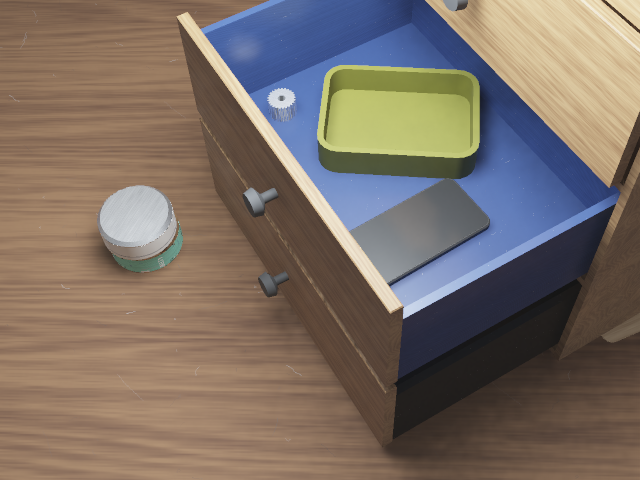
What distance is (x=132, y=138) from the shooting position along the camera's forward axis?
1.131 meters

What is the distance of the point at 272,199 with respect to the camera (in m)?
0.792

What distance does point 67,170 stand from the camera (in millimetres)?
1105

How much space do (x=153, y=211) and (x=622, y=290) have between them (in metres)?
0.506

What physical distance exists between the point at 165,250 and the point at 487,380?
0.385 meters

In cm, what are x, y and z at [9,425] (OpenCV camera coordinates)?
(-32.6, 19.5, 91.6)

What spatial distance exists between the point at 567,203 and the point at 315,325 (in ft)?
0.920

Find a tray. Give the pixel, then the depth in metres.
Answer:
(399, 121), 0.920 metres

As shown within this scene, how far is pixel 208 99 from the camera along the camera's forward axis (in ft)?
2.861

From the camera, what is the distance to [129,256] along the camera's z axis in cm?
97.3

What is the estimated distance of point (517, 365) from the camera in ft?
3.014

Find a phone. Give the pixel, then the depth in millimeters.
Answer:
[420, 230], 835 millimeters

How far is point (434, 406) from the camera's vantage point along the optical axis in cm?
87.4

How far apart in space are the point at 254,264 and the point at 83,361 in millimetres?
219

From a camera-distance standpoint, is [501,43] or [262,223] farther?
[262,223]

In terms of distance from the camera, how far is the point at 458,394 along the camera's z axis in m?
0.886

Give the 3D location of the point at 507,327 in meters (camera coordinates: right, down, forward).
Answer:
(0.178, 0.083, 0.826)

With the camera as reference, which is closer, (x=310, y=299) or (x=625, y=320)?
(x=310, y=299)

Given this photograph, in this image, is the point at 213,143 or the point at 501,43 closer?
the point at 501,43
